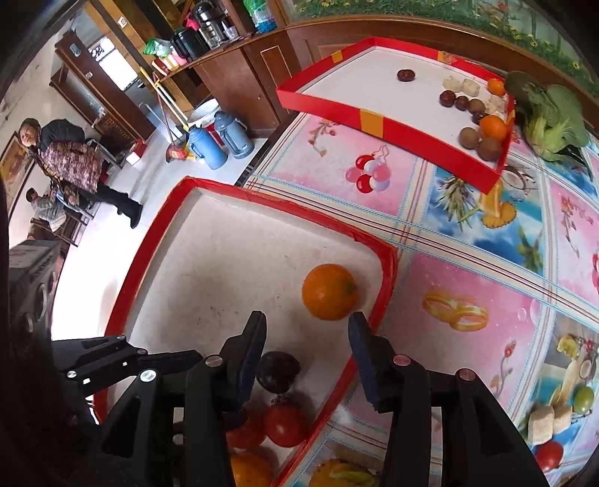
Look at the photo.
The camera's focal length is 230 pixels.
Prompt: Range to the patterned fruit cloth near (487, 240) in inches?
Response: 5.5 inches

Prompt: At which pixel can you see a dark plum, and how far away, in inches?
Response: (278, 371), 5.0 inches

